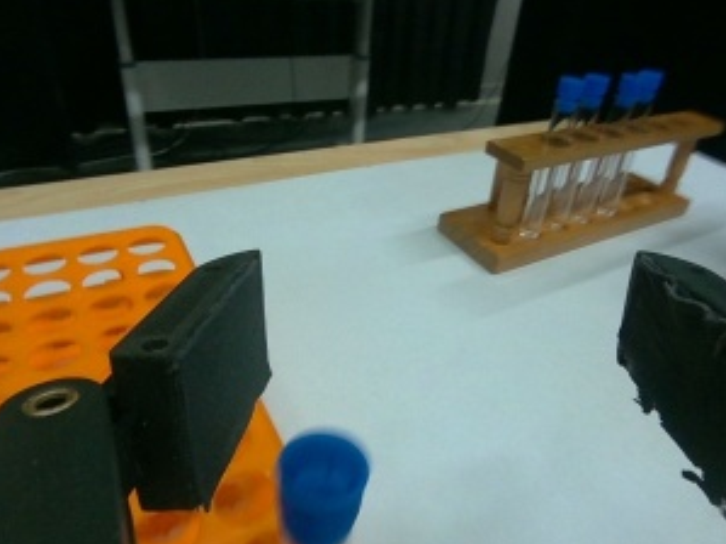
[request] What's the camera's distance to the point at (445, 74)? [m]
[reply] ~2.580 m.
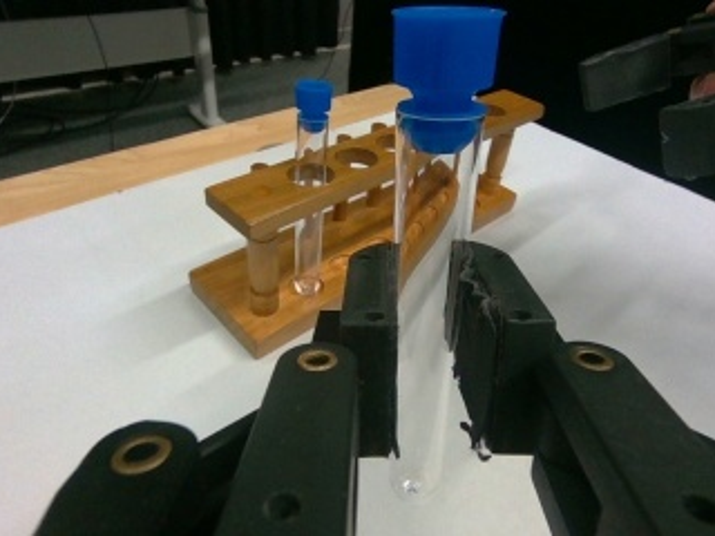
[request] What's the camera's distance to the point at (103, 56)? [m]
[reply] ~1.478 m.
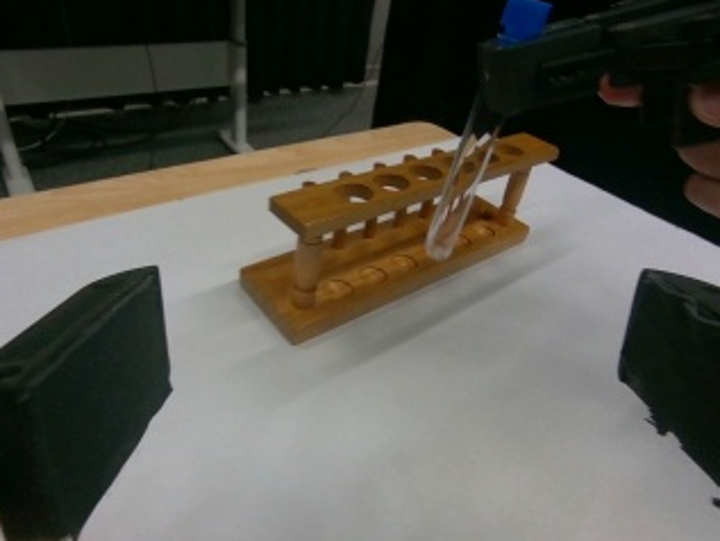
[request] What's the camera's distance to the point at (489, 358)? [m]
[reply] ~0.314 m.
